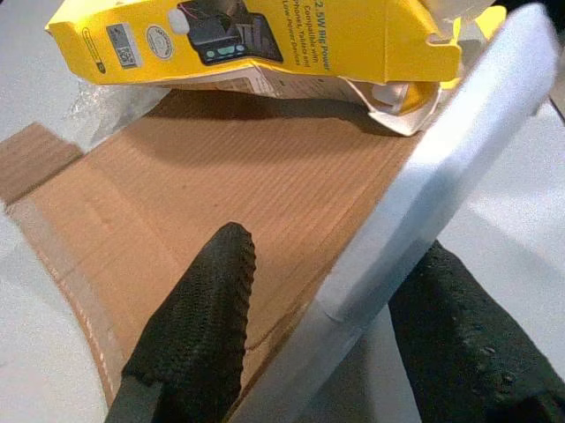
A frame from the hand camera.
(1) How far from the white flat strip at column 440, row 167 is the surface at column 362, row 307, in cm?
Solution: 3 cm
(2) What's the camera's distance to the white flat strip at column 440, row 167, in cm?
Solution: 7 cm
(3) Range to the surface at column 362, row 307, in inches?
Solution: 3 in
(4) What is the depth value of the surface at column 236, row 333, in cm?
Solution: 7 cm
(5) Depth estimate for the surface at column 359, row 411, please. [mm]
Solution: 88 mm
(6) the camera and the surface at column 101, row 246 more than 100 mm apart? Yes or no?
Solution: yes
